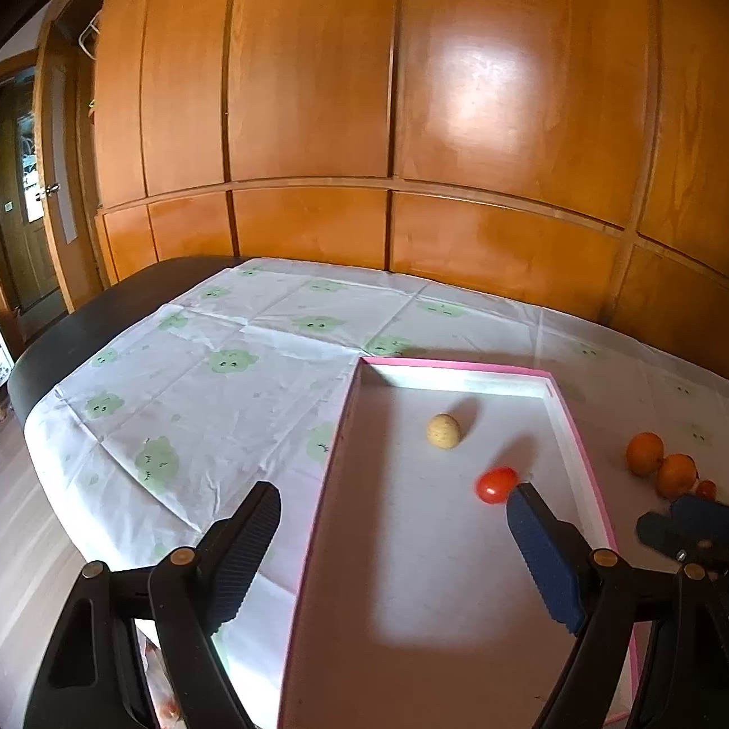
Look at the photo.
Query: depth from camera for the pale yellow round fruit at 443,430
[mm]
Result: Maybe 257 mm.
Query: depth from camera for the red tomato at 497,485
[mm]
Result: Maybe 223 mm.
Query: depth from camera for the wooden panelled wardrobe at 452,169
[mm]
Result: Maybe 437 mm.
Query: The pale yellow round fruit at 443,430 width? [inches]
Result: It measures about 1.0 in.
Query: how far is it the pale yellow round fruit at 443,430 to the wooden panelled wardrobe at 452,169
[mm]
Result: Looks like 410 mm.
